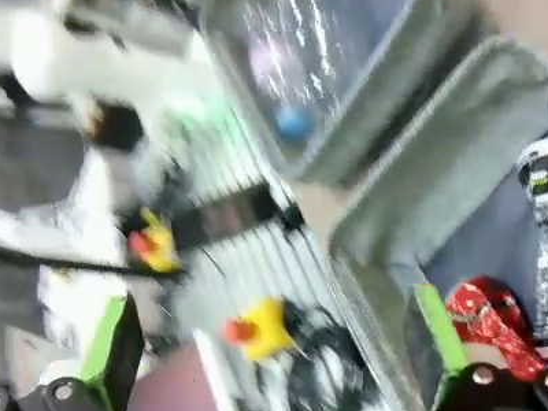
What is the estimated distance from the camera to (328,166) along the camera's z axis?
0.41 m

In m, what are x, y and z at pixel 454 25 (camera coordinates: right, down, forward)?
(0.137, -0.134, 0.341)

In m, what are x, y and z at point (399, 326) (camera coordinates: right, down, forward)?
(0.095, 0.093, 0.362)

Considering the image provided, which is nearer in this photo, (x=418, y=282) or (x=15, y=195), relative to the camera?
(x=418, y=282)

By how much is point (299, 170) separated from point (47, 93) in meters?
0.62

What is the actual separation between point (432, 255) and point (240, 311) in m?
0.48

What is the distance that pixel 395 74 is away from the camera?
1.181 ft

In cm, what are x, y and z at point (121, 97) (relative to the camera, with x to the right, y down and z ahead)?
(-29.9, -20.9, 92.4)

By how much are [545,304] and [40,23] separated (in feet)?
2.96

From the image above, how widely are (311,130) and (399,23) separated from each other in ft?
0.66

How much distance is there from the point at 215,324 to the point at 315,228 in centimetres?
42.4

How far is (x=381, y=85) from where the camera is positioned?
36.4cm

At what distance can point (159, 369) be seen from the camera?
830 mm

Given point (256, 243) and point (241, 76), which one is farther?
point (256, 243)

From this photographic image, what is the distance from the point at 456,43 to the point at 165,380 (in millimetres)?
712

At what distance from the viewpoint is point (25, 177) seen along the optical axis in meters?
3.27

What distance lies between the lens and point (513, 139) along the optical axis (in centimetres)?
33.5

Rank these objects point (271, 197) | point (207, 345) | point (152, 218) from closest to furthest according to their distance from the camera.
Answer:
point (271, 197) < point (207, 345) < point (152, 218)

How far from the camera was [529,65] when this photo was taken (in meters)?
0.29

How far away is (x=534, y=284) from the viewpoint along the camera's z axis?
0.32 m

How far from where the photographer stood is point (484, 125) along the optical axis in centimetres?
34.6

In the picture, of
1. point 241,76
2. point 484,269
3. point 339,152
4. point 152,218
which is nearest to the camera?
point 484,269
